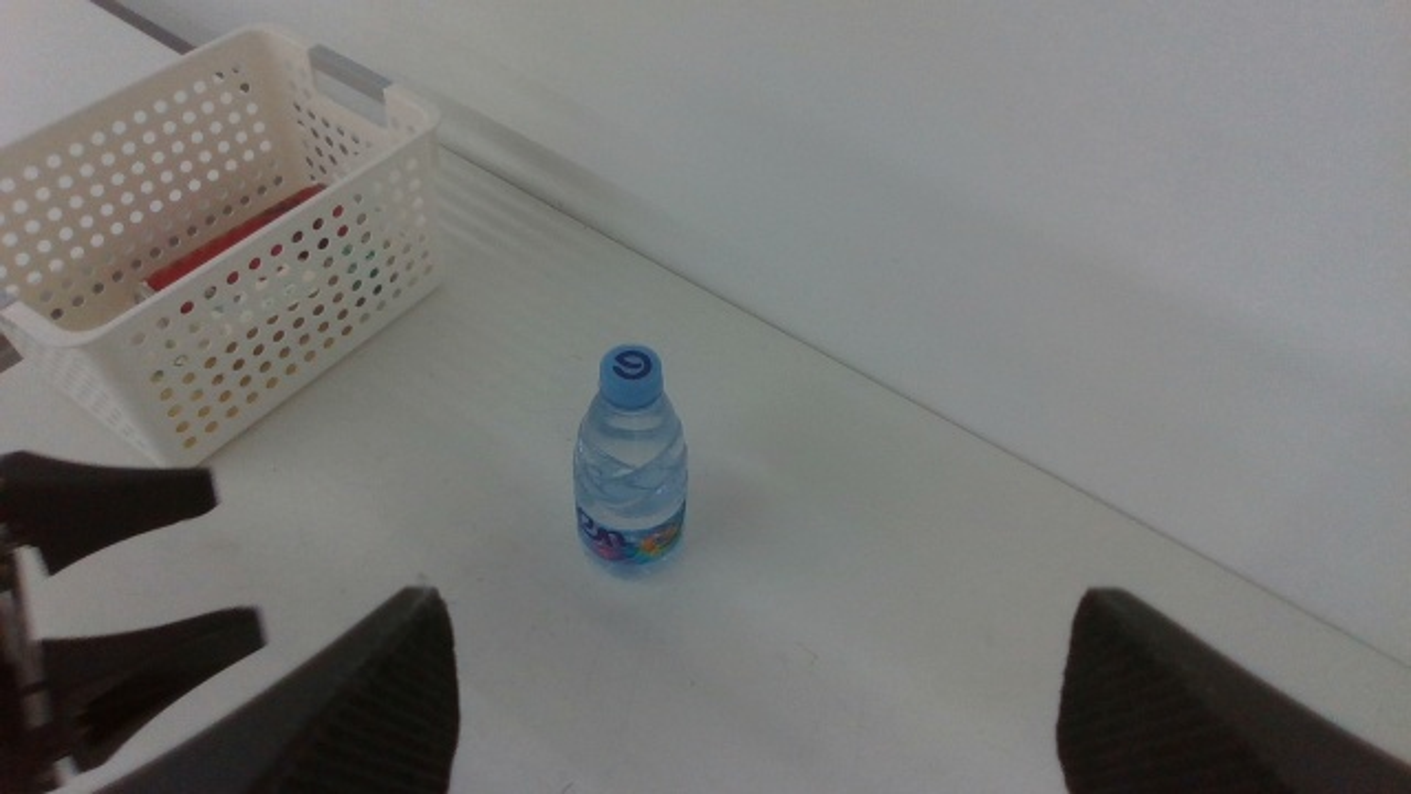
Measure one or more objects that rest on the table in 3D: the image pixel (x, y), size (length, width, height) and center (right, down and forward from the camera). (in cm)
1. clear plastic water bottle: [631, 455], [6.0, 3.5, 17.3], [-4.2, 5.0, 54.3] cm

